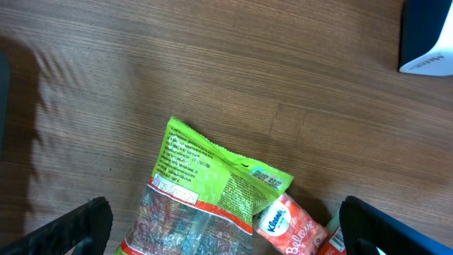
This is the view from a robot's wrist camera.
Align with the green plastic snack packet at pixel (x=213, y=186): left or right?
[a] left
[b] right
a
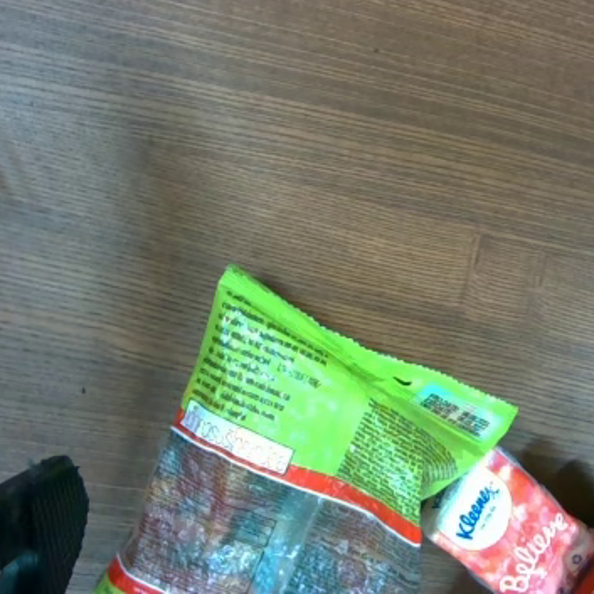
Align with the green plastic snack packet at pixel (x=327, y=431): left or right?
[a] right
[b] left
b
